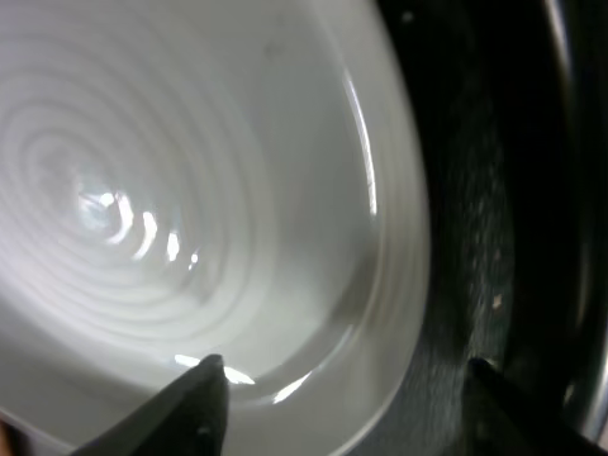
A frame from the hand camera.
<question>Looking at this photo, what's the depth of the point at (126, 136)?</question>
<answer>108 mm.</answer>
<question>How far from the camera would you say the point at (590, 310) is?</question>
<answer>77 mm.</answer>
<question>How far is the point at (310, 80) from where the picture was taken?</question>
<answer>84 mm.</answer>
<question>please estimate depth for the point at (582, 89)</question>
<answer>67 mm.</answer>
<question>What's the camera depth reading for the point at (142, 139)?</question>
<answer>106 mm.</answer>
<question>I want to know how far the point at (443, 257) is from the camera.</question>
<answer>91 mm.</answer>
